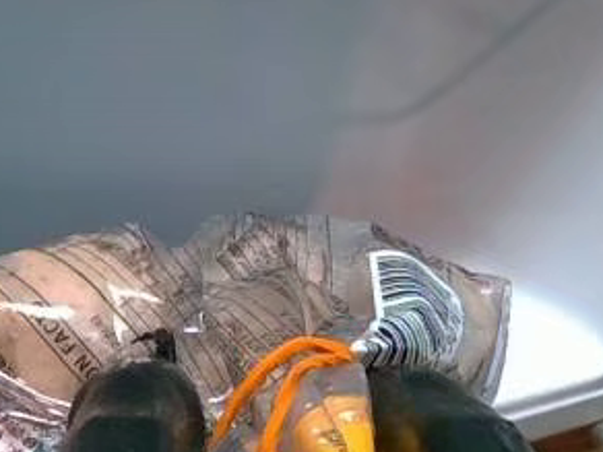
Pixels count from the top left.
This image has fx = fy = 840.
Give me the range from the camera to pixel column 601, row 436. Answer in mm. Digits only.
475
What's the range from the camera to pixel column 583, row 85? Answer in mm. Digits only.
470
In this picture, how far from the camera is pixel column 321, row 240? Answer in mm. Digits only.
123
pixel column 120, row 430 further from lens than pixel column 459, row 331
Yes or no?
no
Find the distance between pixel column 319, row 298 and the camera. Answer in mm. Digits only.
112
